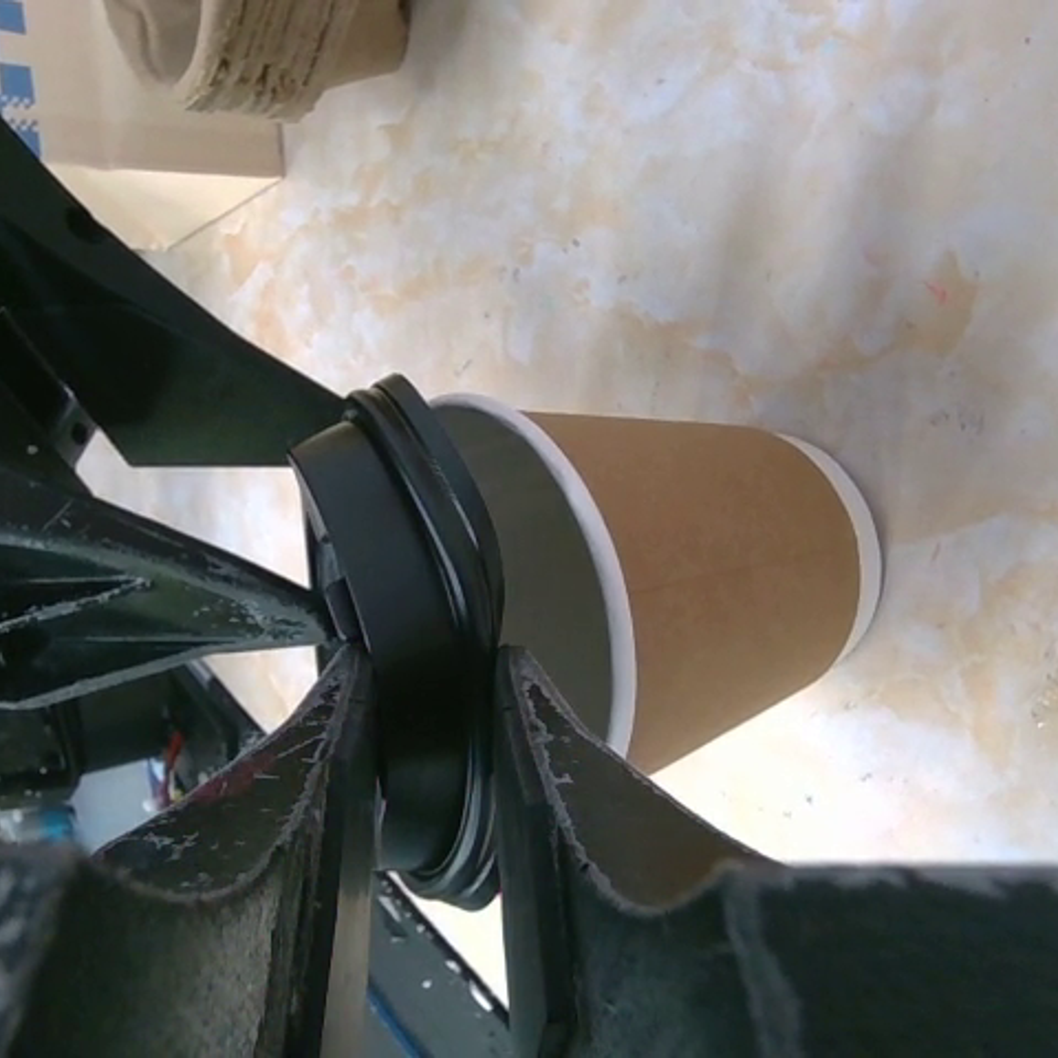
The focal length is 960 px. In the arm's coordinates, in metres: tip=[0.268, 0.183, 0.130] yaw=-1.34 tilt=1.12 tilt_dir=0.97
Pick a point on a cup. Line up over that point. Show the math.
Cup: at (691, 549)
Spot straight below the gripper: (847, 588)
Error right in the image ≈ 0.008 m, ignoring height (the point only appears left of the landing spot because of the viewpoint)
Error up in the image ≈ 0.016 m
Image right, in the arm's axes = (cos(yaw), sin(yaw)) = (cos(-1.34), sin(-1.34)) = (0.229, -0.973)
Image up, in the arm's axes = (-sin(yaw), cos(yaw)) = (0.973, 0.229)
Move = error right * image right + error up * image up = 0.008 * (0.229, -0.973) + 0.016 * (0.973, 0.229) = (0.017, -0.004) m
Target = tip + move = (0.268, 0.183) + (0.017, -0.004) = (0.285, 0.179) m
Length of the move = sqrt(0.017^2 + (-0.004)^2) = 0.017 m
Lined up already (within 0.02 m)? 0.017 < 0.02, so yes
